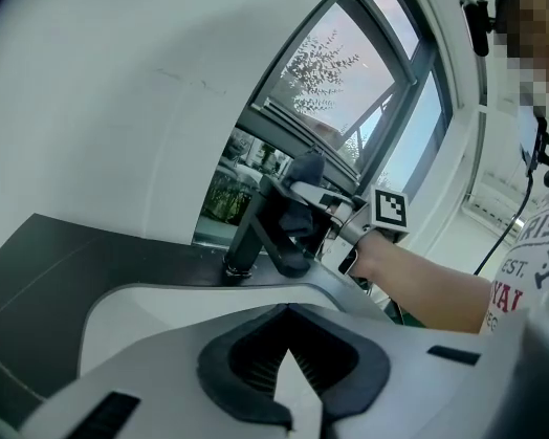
(1) I'm trying to tell which is farther from the camera, the surface at (247,150) or the surface at (182,310).
Solution: The surface at (247,150).
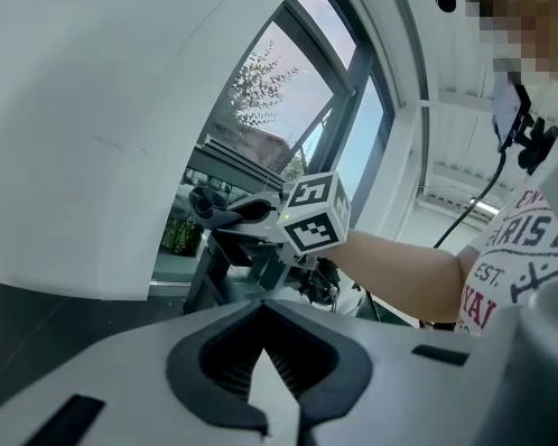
(2) I'm trying to tell which is farther from the camera, the surface at (121,147) or the surface at (335,317).
Solution: The surface at (121,147).
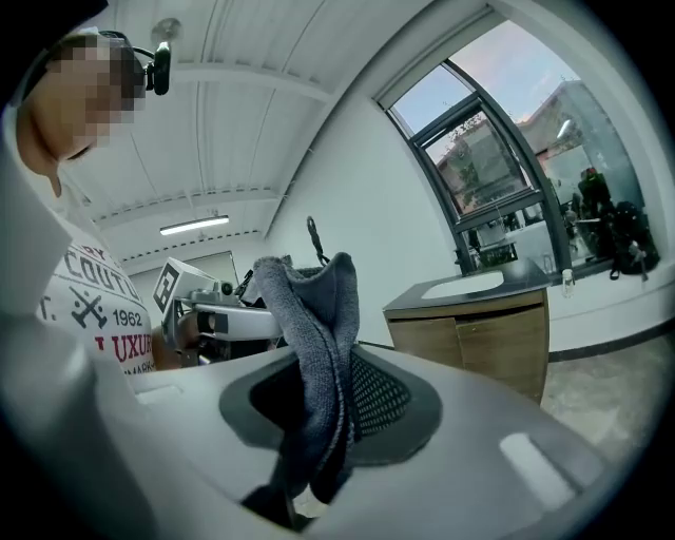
(3) I'm trying to tell which is farther from the camera, the surface at (418,280) or the surface at (220,234).
Solution: The surface at (220,234).
